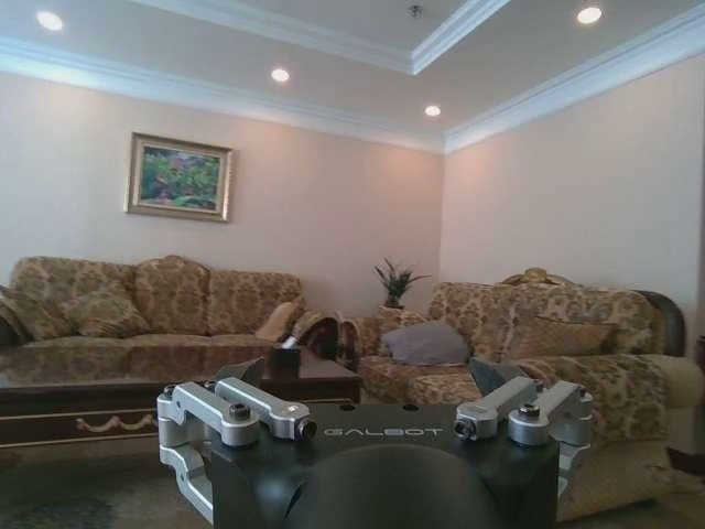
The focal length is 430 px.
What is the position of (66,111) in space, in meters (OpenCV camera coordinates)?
(-2.141, -1.196, 3.250)

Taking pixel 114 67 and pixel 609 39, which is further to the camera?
pixel 114 67

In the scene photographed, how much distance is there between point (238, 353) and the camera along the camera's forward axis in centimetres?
227.9

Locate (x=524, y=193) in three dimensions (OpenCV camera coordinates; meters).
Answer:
(1.453, -0.616, 3.516)

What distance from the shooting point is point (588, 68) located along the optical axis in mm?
3001

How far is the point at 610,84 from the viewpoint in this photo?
2.863m

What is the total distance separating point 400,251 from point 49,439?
339.1 centimetres

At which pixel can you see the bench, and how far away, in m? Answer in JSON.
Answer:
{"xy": [133, 380], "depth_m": 1.572}

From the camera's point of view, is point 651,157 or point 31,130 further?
point 31,130

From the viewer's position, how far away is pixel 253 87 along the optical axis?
3.670 meters

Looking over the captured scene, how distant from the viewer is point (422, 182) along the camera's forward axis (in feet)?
14.721

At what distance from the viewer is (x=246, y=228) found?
12.402 ft

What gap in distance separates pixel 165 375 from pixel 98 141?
2506mm

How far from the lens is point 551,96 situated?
3.323 metres

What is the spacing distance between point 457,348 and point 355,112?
2564mm

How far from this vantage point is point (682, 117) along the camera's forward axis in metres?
2.440

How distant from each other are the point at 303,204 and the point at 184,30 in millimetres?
1656

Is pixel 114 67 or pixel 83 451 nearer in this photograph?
pixel 83 451
